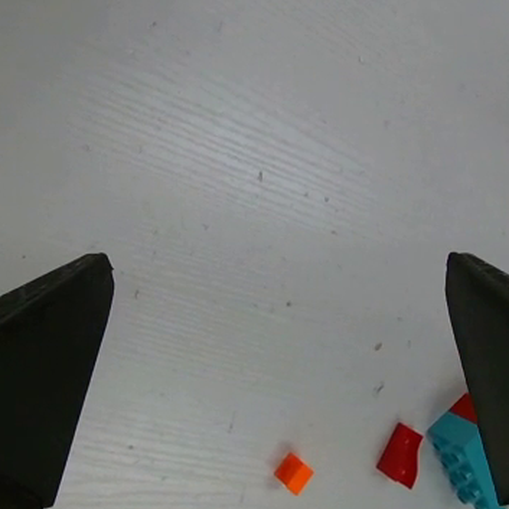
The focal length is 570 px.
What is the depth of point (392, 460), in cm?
34.8
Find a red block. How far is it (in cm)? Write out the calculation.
Pixel: (397, 463)
Edge pixels: (392, 480), (415, 433)
Size in pixels = √((415 − 392)² + (480 − 433)²) = 52 px
Physical size ≈ 3.1 cm
Depth = focal length × physical size ÷ size in pixels = 570 × 3.1 ÷ 52 = 34.0 cm
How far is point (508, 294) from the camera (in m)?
0.109
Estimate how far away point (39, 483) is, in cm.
11.0
